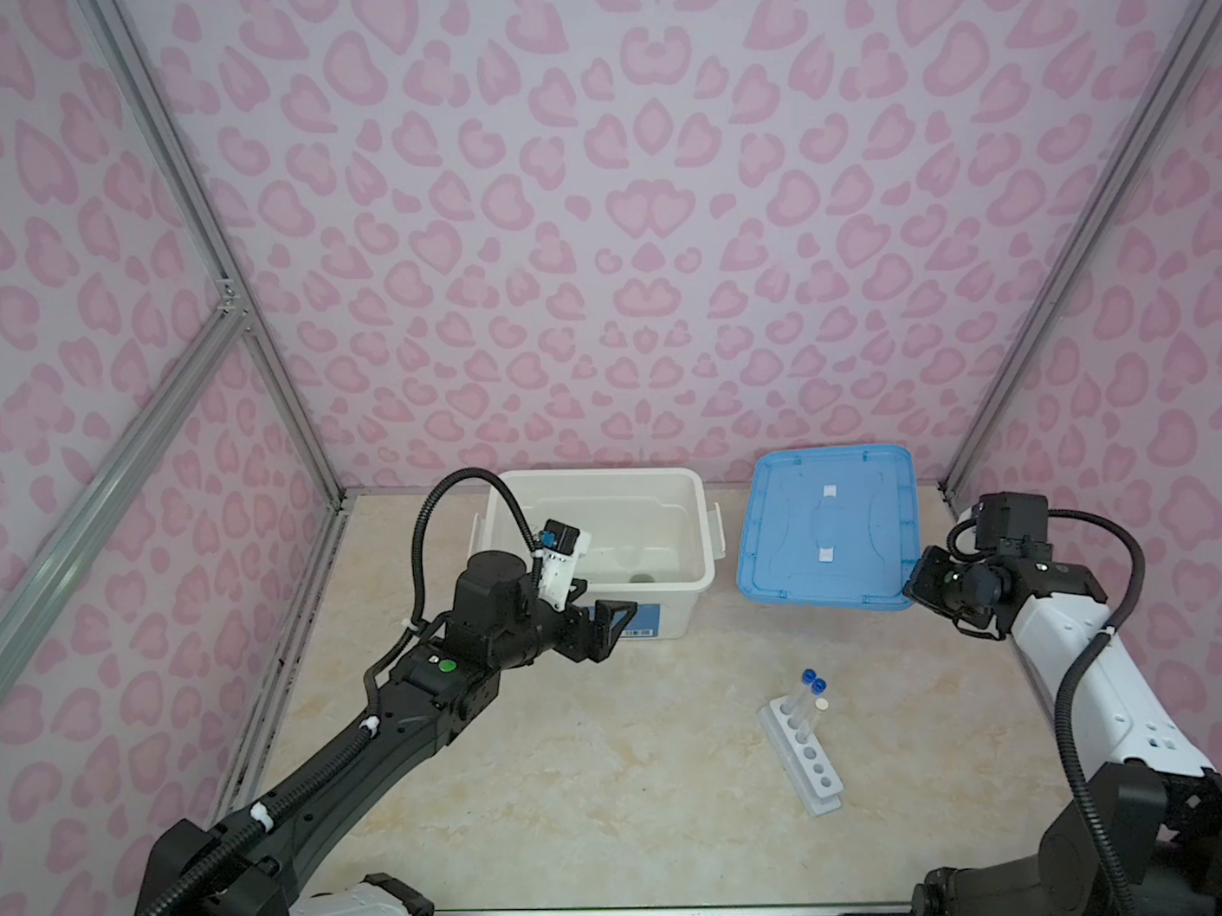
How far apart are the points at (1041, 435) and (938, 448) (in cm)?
19.1
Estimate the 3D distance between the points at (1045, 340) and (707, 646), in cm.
70.1
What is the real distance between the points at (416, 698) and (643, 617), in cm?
44.9
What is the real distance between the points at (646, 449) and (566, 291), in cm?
33.5
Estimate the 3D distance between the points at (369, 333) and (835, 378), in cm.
76.4
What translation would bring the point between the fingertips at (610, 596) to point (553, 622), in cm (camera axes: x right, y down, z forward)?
-6.0, 2.1, -9.7
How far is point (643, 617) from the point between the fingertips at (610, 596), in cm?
17.3
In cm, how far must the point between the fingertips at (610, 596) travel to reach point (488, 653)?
21.5
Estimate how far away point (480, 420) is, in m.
1.145
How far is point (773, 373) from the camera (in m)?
1.082
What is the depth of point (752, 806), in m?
0.857
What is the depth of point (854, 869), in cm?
81.1
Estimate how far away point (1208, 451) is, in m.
0.759
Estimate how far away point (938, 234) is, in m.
0.911
